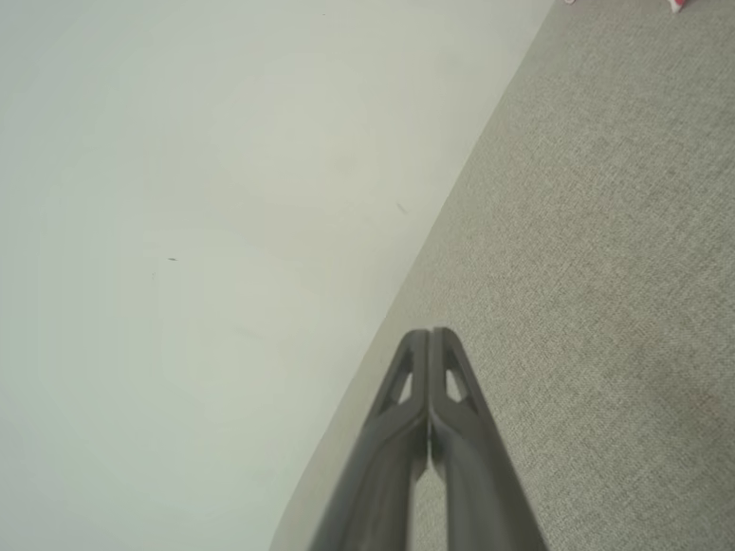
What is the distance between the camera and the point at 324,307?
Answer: The depth is 68.8 centimetres.
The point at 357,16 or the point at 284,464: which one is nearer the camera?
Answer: The point at 357,16 is in front.
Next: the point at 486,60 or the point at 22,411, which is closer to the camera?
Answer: The point at 486,60.
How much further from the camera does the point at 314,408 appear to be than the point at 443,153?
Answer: 17.2 centimetres behind.
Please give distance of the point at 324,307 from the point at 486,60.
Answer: Roughly 38.1 centimetres.
